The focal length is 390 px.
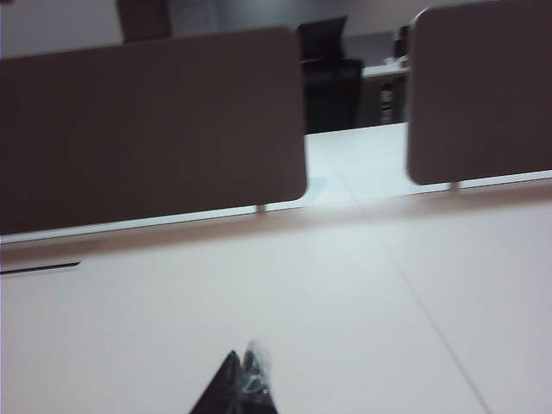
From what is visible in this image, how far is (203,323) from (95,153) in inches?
16.55

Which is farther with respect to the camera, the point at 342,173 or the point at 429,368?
the point at 342,173

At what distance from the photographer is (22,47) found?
282.4 cm

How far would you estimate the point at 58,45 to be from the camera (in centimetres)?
286.0

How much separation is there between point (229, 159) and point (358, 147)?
62.6cm

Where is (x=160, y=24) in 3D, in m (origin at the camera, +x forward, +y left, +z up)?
(3.290, 1.002, 1.512)

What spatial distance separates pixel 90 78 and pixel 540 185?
0.898 m

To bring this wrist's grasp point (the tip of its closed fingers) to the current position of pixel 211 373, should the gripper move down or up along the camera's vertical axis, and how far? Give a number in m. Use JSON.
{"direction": "down", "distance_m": 0.144}

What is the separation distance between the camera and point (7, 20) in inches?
108.27

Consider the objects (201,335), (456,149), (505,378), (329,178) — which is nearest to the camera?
(505,378)

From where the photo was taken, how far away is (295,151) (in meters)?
0.759

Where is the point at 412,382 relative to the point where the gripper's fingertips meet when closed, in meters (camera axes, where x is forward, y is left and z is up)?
(0.292, -0.138, -0.137)

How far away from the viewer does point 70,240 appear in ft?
2.612

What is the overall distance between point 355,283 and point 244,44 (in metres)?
0.437

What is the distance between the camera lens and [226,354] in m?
0.450

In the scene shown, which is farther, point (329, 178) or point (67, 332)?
point (329, 178)

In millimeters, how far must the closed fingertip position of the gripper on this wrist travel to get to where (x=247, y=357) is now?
372

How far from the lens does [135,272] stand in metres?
0.645

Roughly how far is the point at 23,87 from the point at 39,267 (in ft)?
1.035

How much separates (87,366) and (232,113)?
463 millimetres

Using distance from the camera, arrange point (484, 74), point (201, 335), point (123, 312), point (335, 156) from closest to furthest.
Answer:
point (201, 335) → point (123, 312) → point (484, 74) → point (335, 156)

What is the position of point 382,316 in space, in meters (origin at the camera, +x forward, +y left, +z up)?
(0.482, -0.125, -0.136)

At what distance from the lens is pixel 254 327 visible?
489 mm

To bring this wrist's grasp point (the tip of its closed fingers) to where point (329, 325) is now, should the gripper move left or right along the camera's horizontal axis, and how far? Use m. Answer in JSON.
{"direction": "right", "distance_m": 0.067}

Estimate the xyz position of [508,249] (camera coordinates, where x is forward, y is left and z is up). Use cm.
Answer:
(60.0, -34.6, -6.7)

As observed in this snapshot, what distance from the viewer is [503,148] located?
79.1 centimetres

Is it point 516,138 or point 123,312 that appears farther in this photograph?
point 516,138
